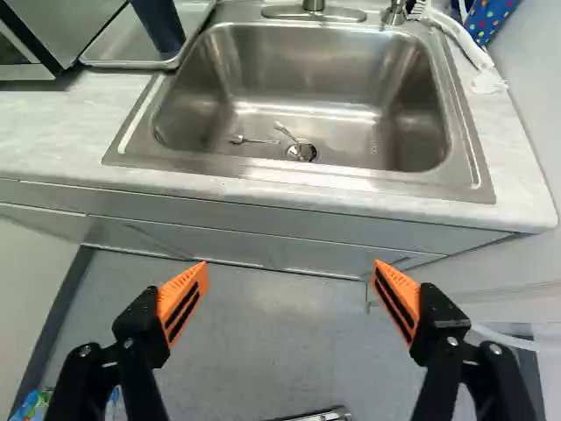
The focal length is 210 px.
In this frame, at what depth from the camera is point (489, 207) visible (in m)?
0.311

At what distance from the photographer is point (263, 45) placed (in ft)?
1.700

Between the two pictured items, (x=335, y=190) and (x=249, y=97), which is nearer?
(x=335, y=190)

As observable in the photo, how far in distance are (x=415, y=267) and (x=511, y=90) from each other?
45.4cm

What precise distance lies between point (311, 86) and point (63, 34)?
53.1 centimetres

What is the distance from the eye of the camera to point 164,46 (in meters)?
0.416

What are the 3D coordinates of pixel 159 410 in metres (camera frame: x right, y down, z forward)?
(-0.049, 0.074, 0.078)

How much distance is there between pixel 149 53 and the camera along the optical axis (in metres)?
0.438

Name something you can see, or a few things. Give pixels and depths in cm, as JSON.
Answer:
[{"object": "shallow silver metal tray", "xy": [118, 48], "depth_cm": 44.8}, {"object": "round drain", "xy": [302, 153], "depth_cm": 56.8}, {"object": "stainless steel sink", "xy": [298, 71], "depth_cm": 55.8}]

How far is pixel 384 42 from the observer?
1.570ft

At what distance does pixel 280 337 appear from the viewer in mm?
956

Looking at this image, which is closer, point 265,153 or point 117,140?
point 117,140

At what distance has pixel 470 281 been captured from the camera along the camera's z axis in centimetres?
42.1

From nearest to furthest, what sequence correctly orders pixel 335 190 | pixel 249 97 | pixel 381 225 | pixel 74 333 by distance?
pixel 335 190 < pixel 381 225 < pixel 249 97 < pixel 74 333

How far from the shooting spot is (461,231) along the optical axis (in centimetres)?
34.2

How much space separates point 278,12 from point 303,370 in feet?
4.051

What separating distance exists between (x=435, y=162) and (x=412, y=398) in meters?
1.035

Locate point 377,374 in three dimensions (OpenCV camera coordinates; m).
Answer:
(0.393, 0.677, 0.905)
